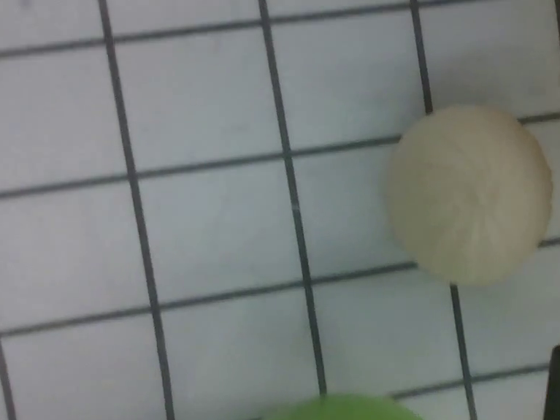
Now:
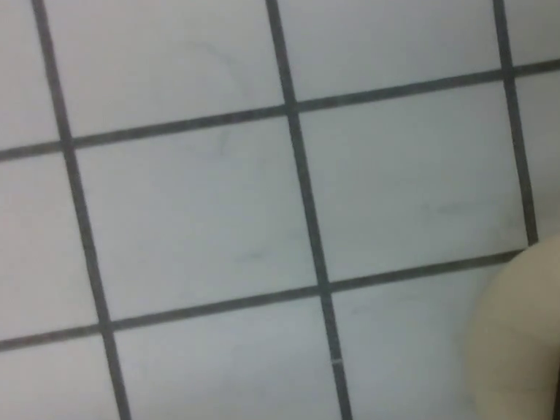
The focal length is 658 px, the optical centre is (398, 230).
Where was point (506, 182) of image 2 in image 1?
[412, 82]
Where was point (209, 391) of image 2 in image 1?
[205, 221]
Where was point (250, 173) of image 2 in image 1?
[236, 68]
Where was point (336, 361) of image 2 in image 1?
[295, 207]
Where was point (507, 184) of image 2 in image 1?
[413, 83]
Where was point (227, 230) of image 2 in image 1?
[219, 108]
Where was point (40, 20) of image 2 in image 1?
out of view
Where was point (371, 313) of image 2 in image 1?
[319, 169]
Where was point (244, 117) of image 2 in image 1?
[233, 29]
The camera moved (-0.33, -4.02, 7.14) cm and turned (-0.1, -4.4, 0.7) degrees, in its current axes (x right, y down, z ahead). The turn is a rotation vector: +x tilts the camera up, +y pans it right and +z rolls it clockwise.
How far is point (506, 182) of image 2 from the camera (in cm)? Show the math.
Same point in image 1: (412, 82)
Lens distortion: small
Corrected for the turn = (412, 82) rotated by (0.1, 4.4, -0.7) degrees = (461, 80)
Shift in y = 80 - 182 = -102 px
Pixels from centre = 80 - 230 = -150 px
Depth = (focal length * move down - pixels from centre * move ahead) / shift = (658 * (-4.02) - (-150) * 7.14) / (-102) = (-2645.16 - (-1071)) / (-102) = -1574.16 / (-102) = 15.4 cm
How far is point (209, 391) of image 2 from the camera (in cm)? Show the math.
Same point in image 1: (205, 221)
Lens distortion: small
Corrected for the turn = (205, 221) rotated by (0.1, 4.4, -0.7) degrees = (259, 222)
Shift in y = 222 - 391 = -169 px
Pixels from centre = 222 - 230 = -8 px
Depth = (focal length * move down - pixels from centre * move ahead) / shift = (658 * (-4.02) - (-8) * 7.14) / (-169) = (-2645.16 - (-57.12)) / (-169) = -2588.04 / (-169) = 15.3 cm
